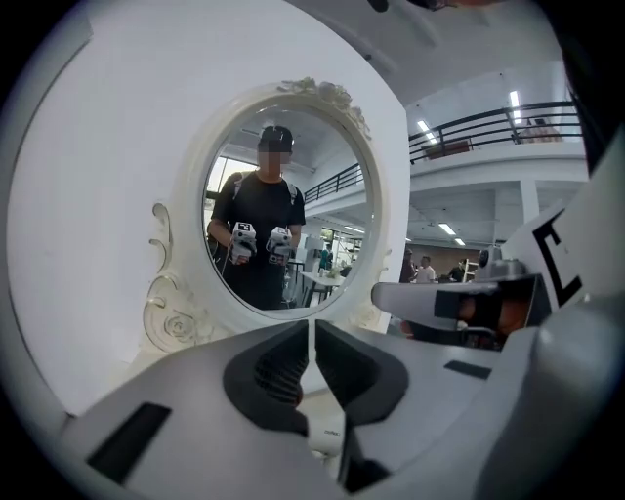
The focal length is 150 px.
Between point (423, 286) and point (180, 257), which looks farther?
point (180, 257)

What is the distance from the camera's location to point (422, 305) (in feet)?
0.291

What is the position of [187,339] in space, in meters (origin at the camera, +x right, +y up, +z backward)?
(-0.247, -0.178, -0.213)

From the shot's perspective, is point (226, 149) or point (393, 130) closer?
point (226, 149)

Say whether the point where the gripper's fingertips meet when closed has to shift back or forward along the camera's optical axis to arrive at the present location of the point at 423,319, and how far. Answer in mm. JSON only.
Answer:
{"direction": "back", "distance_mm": 23}

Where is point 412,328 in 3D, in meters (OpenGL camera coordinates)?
(0.096, -0.075, -0.114)

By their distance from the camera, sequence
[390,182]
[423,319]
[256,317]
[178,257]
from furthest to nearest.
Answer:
[390,182], [256,317], [178,257], [423,319]

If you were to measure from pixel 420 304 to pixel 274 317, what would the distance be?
1.015ft

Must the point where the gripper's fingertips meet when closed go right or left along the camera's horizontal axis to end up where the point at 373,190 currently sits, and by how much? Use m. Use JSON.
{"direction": "right", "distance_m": 0.181}

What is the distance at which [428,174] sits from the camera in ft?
5.971

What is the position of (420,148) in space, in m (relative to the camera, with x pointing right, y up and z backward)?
(2.057, 1.913, -2.082)

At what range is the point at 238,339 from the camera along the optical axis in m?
0.072

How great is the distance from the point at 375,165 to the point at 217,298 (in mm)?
530

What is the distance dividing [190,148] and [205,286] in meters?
0.251

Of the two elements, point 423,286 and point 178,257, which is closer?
point 423,286

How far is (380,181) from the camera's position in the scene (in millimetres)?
399

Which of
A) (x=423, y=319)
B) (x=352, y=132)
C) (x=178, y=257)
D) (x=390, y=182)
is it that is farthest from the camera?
(x=390, y=182)

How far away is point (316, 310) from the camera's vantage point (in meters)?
0.382

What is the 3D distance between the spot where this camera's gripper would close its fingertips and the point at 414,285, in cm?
7.6

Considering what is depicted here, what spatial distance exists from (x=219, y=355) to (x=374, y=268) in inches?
16.89

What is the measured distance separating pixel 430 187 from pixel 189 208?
2759 mm

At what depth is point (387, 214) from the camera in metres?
0.421

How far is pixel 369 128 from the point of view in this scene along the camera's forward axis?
363mm

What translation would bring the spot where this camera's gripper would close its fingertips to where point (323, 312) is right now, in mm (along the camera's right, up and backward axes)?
(25, -115, -269)

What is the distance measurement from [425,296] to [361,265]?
1.112ft

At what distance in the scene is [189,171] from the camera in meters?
0.192

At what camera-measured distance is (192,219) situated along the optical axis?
211 millimetres
